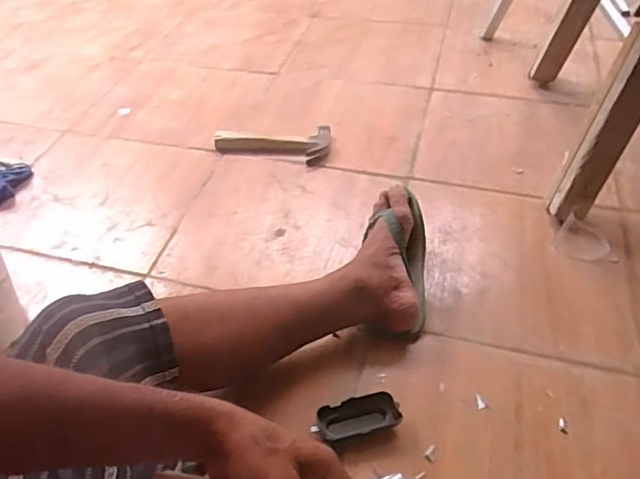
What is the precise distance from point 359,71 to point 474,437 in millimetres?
1053

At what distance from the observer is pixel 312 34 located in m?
1.70

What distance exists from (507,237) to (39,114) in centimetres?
111.8

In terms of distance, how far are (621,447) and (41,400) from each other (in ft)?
2.29

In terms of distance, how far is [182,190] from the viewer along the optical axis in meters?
1.11

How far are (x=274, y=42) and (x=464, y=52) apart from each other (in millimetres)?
519

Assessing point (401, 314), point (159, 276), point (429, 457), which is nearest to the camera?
point (429, 457)

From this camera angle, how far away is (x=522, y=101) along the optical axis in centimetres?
140.4

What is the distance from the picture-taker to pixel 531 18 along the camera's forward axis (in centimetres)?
183.1

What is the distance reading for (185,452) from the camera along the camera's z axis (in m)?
0.41

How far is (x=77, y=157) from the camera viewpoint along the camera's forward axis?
3.928 ft

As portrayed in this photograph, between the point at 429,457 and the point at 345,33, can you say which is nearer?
the point at 429,457

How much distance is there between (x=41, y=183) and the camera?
1.11m

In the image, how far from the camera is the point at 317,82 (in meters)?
1.45

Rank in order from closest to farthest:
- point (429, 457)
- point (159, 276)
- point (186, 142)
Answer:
point (429, 457) → point (159, 276) → point (186, 142)

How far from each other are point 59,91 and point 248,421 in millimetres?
1292

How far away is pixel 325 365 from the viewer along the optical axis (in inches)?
31.13

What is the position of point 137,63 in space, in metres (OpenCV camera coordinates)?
(-0.523, -0.486, 1.574)

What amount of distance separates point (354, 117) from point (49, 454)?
1.07 m

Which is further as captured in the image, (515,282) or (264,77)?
(264,77)

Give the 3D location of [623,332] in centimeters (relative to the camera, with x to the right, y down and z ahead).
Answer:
(45.5, 14.7, 85.1)

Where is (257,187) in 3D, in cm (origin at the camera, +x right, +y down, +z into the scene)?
(-13.2, -9.7, 110.4)

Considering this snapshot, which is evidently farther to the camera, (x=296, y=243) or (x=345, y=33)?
(x=345, y=33)
